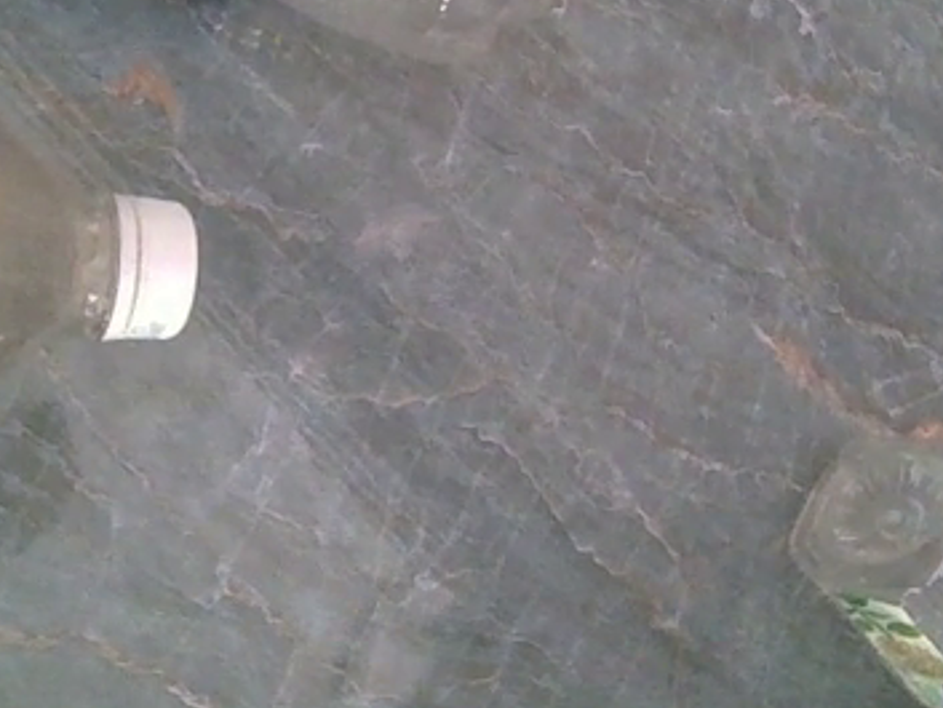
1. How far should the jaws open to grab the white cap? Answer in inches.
0.6
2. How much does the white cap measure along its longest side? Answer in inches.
1.1
